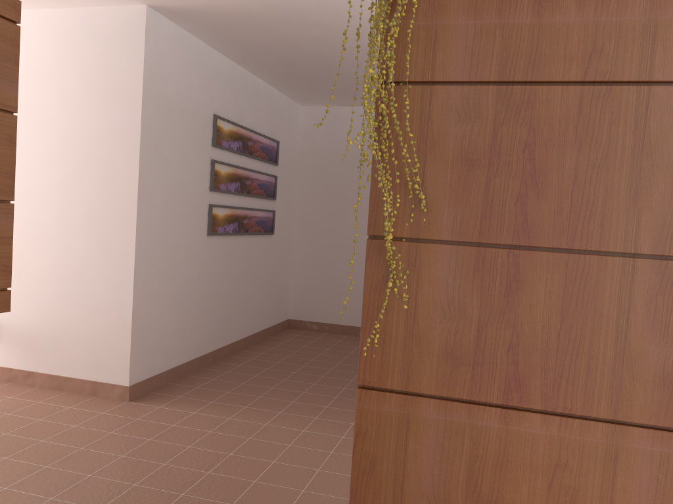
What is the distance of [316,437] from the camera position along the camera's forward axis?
3.32 metres

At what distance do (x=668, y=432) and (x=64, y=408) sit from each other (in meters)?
3.29

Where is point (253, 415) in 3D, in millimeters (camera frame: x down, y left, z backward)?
(1017, 518, -3628)

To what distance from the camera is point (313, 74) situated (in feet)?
16.6

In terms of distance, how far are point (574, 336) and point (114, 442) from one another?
2.54 meters

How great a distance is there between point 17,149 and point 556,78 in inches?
144

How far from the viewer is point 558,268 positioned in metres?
1.41

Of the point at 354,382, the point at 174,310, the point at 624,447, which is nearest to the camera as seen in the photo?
the point at 624,447

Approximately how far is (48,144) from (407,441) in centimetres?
332

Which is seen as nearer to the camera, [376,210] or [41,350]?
[376,210]

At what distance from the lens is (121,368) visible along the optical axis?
3.74 metres

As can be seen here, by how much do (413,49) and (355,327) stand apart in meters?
5.11

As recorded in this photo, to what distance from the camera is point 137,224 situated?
368 cm

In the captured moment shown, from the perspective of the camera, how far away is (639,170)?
1.36 m

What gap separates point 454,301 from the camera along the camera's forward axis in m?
1.48

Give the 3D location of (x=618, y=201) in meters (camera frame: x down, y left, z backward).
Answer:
(-0.12, -0.66, -1.37)

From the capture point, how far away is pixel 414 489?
59.9 inches

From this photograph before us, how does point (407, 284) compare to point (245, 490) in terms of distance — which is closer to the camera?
point (407, 284)

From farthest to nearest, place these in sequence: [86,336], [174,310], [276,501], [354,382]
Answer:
[354,382] > [174,310] > [86,336] > [276,501]

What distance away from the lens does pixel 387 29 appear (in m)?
1.50

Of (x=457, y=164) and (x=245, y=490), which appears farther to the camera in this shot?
(x=245, y=490)

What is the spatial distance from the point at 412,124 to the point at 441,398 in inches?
28.0

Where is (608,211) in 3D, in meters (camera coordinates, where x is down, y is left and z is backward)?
(-0.10, -0.64, -1.38)
